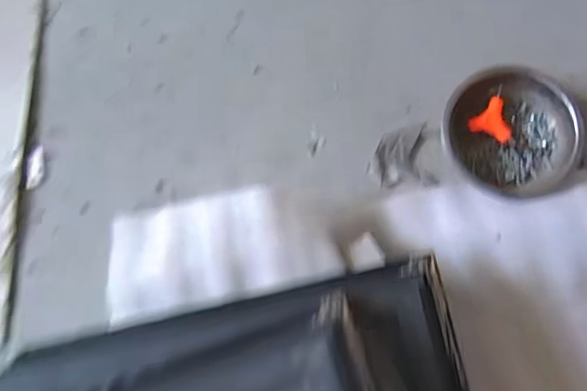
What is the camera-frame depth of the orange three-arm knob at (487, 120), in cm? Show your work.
Opposite edges: (499, 95), (499, 143)
Actual size across the line of sight ≈ 6.8 cm
Size in pixels = 143 − 95 = 48 px
Focal length ≈ 540 px
Distance from the camera = focal length × actual size ÷ size in pixels = 540 × 6.8 ÷ 48 = 76.5 cm
